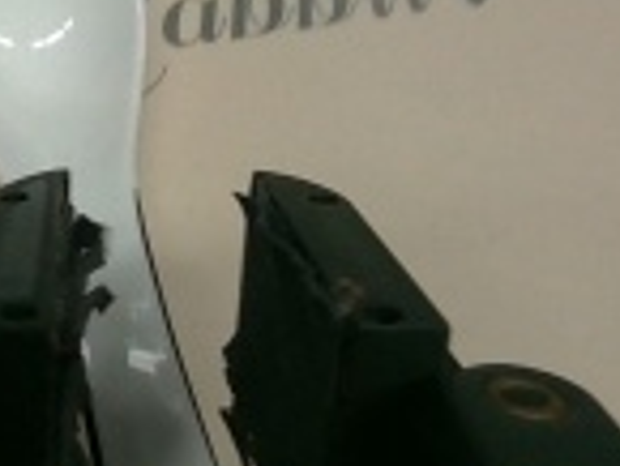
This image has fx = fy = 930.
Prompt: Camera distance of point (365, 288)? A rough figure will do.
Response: About 8 centimeters.

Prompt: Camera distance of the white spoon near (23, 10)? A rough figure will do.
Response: About 15 centimeters.

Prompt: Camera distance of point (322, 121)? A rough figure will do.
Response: About 17 centimeters.

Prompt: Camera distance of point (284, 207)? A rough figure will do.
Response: About 10 centimeters.

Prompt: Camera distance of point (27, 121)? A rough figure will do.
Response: About 14 centimeters.

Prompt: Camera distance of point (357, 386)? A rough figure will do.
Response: About 8 centimeters.

